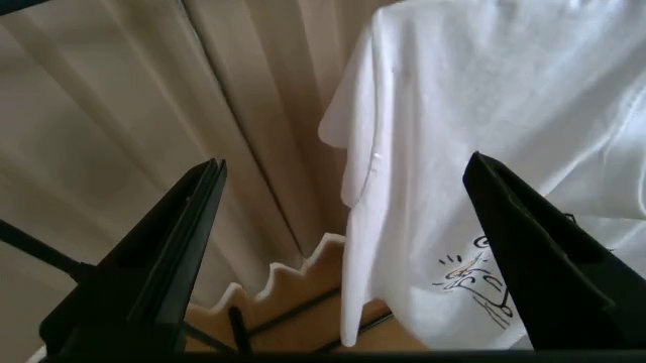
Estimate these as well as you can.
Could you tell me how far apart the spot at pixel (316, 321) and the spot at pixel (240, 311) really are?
30 centimeters
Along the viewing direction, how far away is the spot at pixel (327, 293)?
125 centimeters
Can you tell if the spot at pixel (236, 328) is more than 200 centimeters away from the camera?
no
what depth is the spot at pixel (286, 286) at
130 centimeters
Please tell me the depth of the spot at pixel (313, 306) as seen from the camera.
124 centimeters
